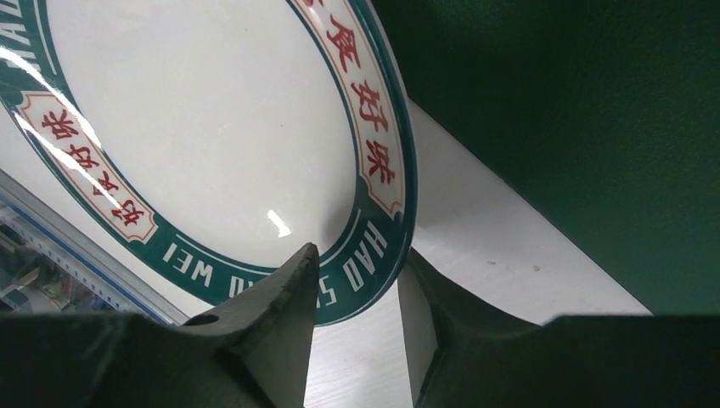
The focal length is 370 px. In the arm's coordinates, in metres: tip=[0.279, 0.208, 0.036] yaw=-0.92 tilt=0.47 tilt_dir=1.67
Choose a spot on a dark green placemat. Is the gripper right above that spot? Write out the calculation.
Dark green placemat: pixel (568, 85)
Spot straight below the gripper: (357, 251)
Offset right in the image ≈ 0.058 m
Offset up in the image ≈ 0.070 m
Image right, in the arm's axes = (cos(yaw), sin(yaw)) = (cos(-0.92), sin(-0.92)) = (0.606, -0.796)
Image up, in the arm's axes = (-sin(yaw), cos(yaw)) = (0.796, 0.606)
Move = offset right × image right + offset up × image up = 0.058 × (0.606, -0.796) + 0.070 × (0.796, 0.606) = (0.091, -0.004) m
Goal = tip + move = (0.279, 0.208) + (0.091, -0.004) = (0.370, 0.204) m
Distance to move = √(0.091² + (-0.004)²) = 0.091 m
Lined up (within 0.02 m)? 0.091 ≥ 0.02, so no
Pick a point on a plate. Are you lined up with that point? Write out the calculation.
Plate: pixel (208, 114)
Spot straight below the gripper: (357, 251)
Offset right in the image ≈ -0.068 m
Offset up in the image ≈ 0.046 m
Image right, in the arm's axes = (cos(yaw), sin(yaw)) = (cos(-0.92), sin(-0.92)) = (0.606, -0.796)
Image up, in the arm's axes = (-sin(yaw), cos(yaw)) = (0.796, 0.606)
Move = offset right × image right + offset up × image up = -0.068 × (0.606, -0.796) + 0.046 × (0.796, 0.606) = (-0.005, 0.082) m
Goal = tip + move = (0.279, 0.208) + (-0.005, 0.082) = (0.274, 0.290) m
Distance to move = √((-0.005)² + 0.082²) = 0.082 m
Lined up (within 0.02 m)? 0.082 ≥ 0.02, so no
